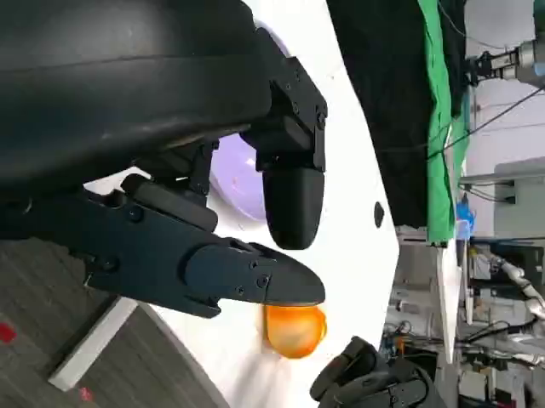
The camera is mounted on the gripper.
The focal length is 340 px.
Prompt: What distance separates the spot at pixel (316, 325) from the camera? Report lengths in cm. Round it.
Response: 36 centimeters

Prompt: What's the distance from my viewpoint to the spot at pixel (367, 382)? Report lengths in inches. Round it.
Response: 9 inches

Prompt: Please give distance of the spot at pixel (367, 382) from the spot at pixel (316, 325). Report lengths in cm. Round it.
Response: 13 centimeters

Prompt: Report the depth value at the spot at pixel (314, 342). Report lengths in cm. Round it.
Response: 35 centimeters

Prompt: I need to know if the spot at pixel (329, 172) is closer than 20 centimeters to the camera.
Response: no

